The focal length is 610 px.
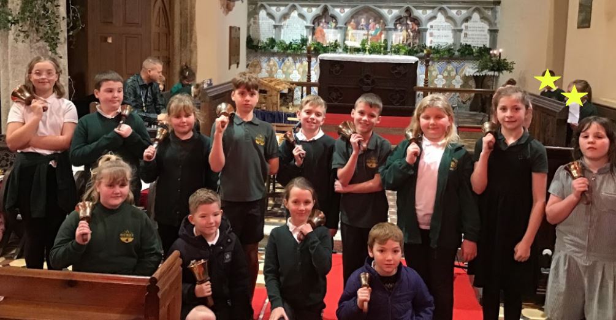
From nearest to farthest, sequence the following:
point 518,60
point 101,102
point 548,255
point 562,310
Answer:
point 562,310, point 101,102, point 548,255, point 518,60

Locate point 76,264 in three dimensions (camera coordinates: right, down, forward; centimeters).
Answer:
(-112, 51, 296)

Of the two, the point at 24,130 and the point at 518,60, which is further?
the point at 518,60

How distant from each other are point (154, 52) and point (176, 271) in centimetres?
702

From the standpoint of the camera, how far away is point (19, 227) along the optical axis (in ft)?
16.6

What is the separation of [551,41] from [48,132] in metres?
9.25

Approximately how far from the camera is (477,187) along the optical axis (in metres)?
3.12

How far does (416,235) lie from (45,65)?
231 centimetres

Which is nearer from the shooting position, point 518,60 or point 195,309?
point 195,309

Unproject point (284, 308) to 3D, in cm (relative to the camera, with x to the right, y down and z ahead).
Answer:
(-12, 77, 315)

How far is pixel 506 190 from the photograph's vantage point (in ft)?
10.2

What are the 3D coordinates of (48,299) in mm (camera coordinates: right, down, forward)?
(-1027, 551, 2404)

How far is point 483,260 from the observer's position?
3.21 meters

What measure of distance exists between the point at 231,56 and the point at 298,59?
1.96 metres

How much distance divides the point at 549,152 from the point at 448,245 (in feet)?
4.53

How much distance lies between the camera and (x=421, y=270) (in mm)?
3262

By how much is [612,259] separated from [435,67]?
1059cm

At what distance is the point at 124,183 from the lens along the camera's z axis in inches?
119

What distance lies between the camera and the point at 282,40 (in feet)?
43.5

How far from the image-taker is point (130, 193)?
3188mm

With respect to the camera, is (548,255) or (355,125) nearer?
(355,125)

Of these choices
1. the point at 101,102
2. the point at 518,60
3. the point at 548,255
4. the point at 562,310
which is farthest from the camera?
the point at 518,60

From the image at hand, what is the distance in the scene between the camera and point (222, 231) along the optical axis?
3.20m
